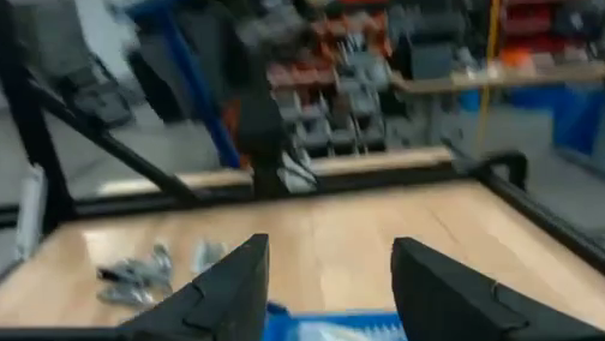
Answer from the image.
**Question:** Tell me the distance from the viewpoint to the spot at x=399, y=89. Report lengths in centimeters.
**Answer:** That's 212.6 cm.

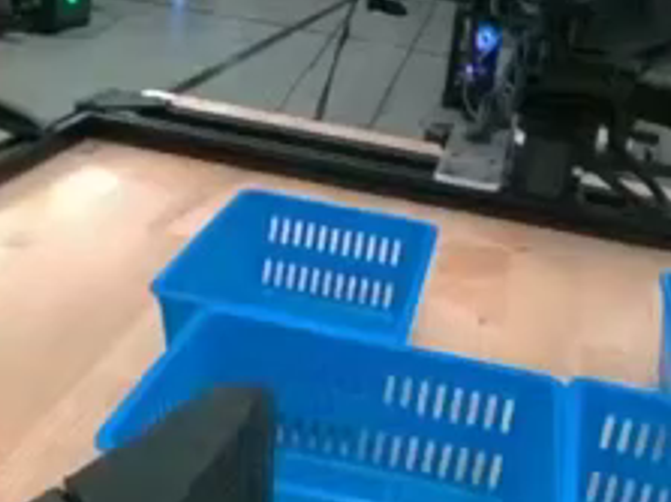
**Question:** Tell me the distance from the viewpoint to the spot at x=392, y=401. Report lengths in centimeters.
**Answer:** That's 40.1 cm.

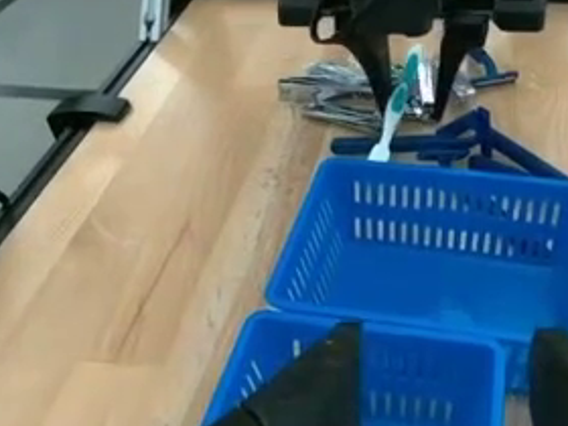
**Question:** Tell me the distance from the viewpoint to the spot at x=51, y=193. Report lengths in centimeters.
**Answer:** That's 46.6 cm.

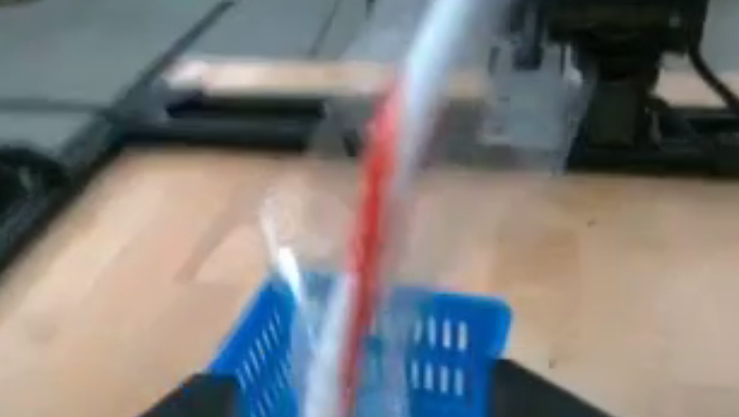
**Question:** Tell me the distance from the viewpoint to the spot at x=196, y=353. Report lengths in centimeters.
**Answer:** That's 40.9 cm.

